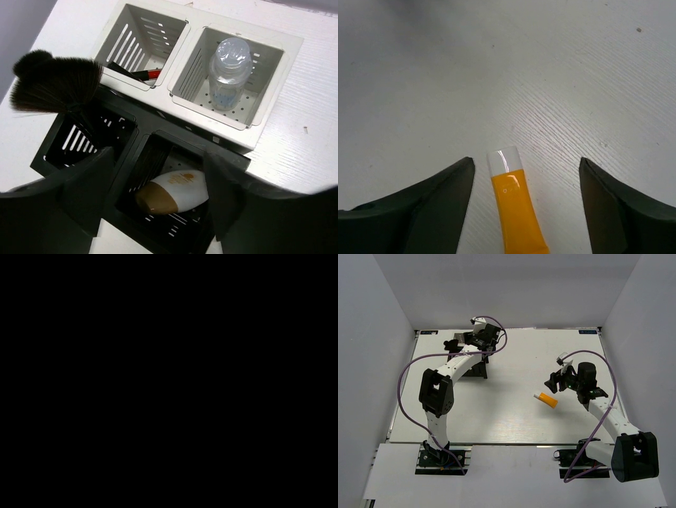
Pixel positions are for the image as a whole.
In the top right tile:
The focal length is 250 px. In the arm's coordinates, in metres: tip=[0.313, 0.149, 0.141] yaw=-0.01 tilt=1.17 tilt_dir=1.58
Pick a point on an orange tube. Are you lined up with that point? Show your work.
Orange tube: pixel (514, 215)
Where the gripper would land if it went straight down: (536, 184)
Offset right in the picture: about -0.021 m
Offset up in the picture: about -0.032 m
Picture right, in the arm's axes = (cos(yaw), sin(yaw)) = (cos(-0.01), sin(-0.01)) = (1.000, -0.010)
Picture up, in the arm's axes = (-sin(yaw), cos(yaw)) = (0.010, 1.000)
Move = offset right * picture right + offset up * picture up = -0.021 * (1.000, -0.010) + (-0.032) * (0.010, 1.000) = (-0.021, -0.032) m
New position = tip + move = (0.313, 0.149) + (-0.021, -0.032) = (0.292, 0.117) m
Distance to move = sqrt((-0.021)^2 + (-0.032)^2) = 0.038 m
Lined up (within 0.02 m)? 0.038 >= 0.02, so no
